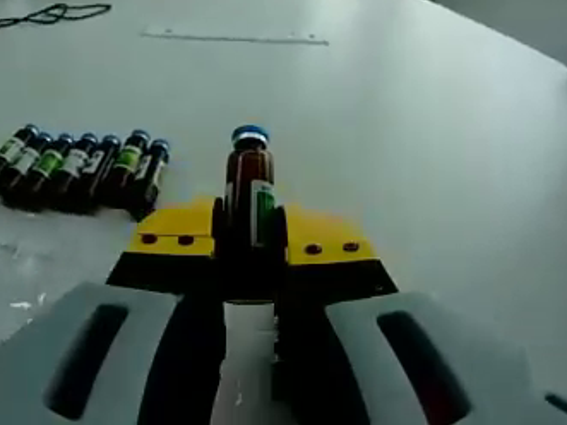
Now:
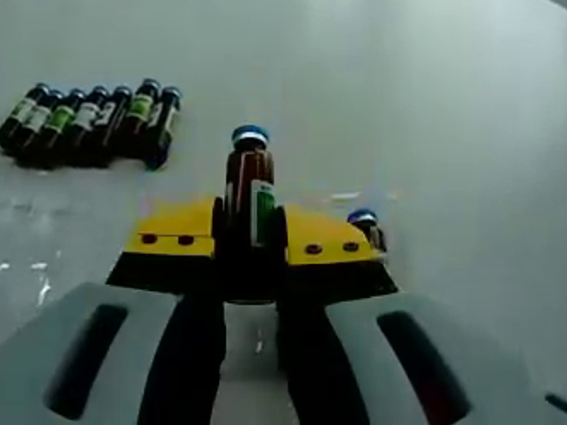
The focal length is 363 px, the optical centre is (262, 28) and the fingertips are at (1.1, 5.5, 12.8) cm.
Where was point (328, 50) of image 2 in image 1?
[320, 108]
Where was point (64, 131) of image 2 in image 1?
[51, 175]
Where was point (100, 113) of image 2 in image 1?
[88, 161]
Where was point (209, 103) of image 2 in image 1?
[200, 154]
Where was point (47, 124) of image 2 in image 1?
[34, 166]
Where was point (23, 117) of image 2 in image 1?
[10, 157]
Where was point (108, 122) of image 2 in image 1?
[96, 171]
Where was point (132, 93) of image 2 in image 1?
[121, 143]
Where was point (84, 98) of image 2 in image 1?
[73, 144]
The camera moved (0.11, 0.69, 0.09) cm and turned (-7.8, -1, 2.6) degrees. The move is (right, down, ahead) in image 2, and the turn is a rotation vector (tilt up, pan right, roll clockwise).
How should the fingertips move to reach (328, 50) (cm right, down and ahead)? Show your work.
Same point in image 1: (320, 108)
Lens distortion: small
With the camera's turn undone = (320, 108) rotated by (7.8, 1, -2.6) degrees = (328, 55)
Parallax in y = 55 - 50 = 5 px, too small to triangulate
Estimated depth ≈ 35.6 cm
Right of the camera = (x - centre x) × depth / focal length = (328 - 262) × 35.6 / 363 = 6.5 cm
Down from the camera = (y - centre y) × depth / focal length = (50 - 28) × 35.6 / 363 = 2.2 cm
Offset = (right, down, depth) - fingertips = (6.5, 2.2, 35.6) - (1.1, 5.5, 12.8) = (5.4, -3.3, 22.8) cm
Would closing now pinch that exact spot? no
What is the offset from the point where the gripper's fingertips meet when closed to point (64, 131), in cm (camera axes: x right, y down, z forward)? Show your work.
Same point in image 1: (51, 175)
Lens distortion: too large to triangulate
Estimated depth ≈ 20.4 cm
Right of the camera ≈ -12.9 cm
Down from the camera ≈ 6.7 cm
Offset = (right, down, depth) - fingertips = (-12.9, 6.7, 20.4) - (1.1, 5.5, 12.8) = (-14.0, 1.2, 7.6) cm
Would closing now pinch that exact spot? no
